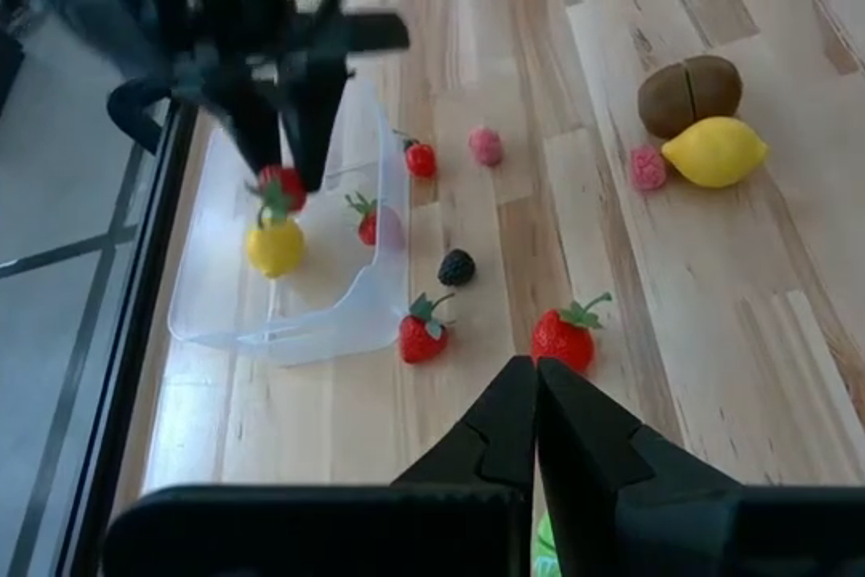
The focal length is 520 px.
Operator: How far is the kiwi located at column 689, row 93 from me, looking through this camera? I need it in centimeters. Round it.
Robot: about 33 centimeters
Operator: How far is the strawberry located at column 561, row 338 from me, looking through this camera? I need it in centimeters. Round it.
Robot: about 29 centimeters
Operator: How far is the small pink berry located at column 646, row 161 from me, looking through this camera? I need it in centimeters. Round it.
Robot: about 34 centimeters
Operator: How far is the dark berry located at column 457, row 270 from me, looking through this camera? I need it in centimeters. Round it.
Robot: about 35 centimeters
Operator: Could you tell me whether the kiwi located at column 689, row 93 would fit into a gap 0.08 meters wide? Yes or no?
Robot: yes
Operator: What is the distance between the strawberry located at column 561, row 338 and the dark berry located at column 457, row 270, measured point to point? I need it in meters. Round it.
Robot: about 0.09 meters
